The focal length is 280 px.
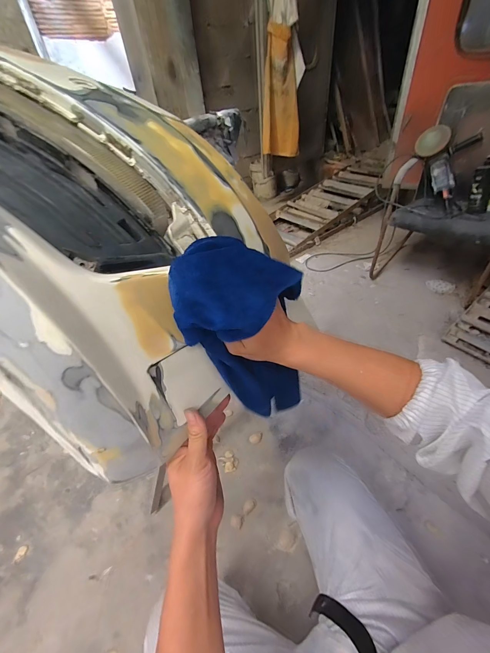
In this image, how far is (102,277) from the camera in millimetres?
248

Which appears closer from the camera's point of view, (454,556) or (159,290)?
(159,290)

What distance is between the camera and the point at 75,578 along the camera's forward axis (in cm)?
76.9

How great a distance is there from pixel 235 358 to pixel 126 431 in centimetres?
14.1

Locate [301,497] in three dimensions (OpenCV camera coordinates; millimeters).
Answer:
(130, 396, 648)

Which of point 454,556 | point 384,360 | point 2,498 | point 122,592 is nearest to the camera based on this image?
point 384,360

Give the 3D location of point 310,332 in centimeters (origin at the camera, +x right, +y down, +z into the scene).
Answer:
(8.3, 0.8, 35.8)

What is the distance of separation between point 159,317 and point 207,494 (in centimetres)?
19.9

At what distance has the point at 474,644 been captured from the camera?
26.2cm

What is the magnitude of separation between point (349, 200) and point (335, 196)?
0.114m

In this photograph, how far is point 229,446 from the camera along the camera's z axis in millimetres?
1038

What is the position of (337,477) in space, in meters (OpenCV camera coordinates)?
(0.209, 0.342, 0.633)

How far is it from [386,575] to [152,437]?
0.503 meters

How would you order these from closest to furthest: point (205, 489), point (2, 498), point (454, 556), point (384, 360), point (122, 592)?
point (205, 489)
point (384, 360)
point (454, 556)
point (122, 592)
point (2, 498)

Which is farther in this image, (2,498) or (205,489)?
(2,498)

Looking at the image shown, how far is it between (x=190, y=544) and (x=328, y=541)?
1.358 ft

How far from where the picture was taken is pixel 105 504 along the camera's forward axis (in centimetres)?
92.8

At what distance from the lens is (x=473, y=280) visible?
1501mm

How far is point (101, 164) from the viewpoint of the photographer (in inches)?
11.62

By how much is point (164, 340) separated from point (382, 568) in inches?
22.22

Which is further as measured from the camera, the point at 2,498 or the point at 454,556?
the point at 2,498

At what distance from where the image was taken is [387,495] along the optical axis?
0.904 m

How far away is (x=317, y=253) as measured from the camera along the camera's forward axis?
6.335ft
